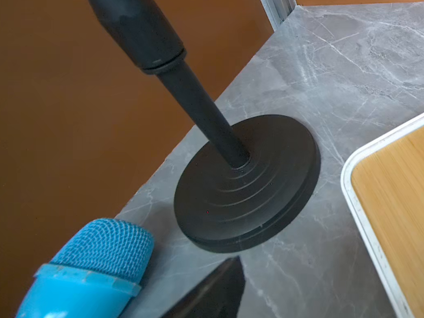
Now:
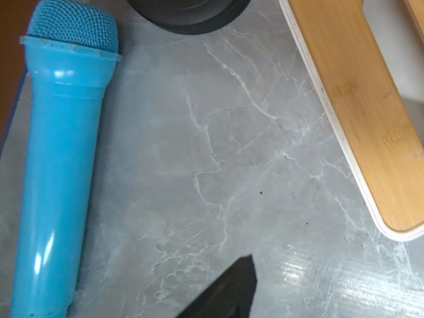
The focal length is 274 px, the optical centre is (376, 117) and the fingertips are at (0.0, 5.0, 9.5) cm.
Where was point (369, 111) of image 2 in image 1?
out of view
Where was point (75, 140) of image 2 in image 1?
out of view
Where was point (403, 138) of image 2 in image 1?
out of view
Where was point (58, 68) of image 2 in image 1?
[53, 308]
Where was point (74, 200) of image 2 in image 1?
out of view
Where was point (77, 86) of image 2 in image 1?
out of view
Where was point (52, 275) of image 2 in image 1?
out of view
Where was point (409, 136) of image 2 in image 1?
out of view
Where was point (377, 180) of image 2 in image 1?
out of view
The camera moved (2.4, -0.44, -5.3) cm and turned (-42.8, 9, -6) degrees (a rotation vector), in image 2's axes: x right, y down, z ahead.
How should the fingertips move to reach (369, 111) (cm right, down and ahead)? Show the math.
Same point in image 1: out of view, so can't triangulate
Depth ≈ 17.6 cm
Right of the camera = (x − centre x) × depth / focal length = (369 − 376) × 17.6 / 274 = -0.4 cm
Down from the camera = (y − centre y) × depth / focal length = (111 − 117) × 17.6 / 274 = -0.4 cm
Offset = (right, down, depth) − fingertips = (-0.4, -0.4, 17.6) − (0.0, 5.0, 9.5) = (-0.4, -5.4, 8.1) cm
Would the fingertips close on that exact spot? no
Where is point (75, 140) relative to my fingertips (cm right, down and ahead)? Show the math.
Same point in image 1: out of view, so can't triangulate
Depth ≈ 20.0 cm
Right of the camera ≈ -22.1 cm
Down from the camera ≈ 1.6 cm
Offset = (right, down, depth) − fingertips = (-22.1, 1.6, 20.0) − (0.0, 5.0, 9.5) = (-22.1, -3.4, 10.5) cm
Would the fingertips close on that exact spot? no
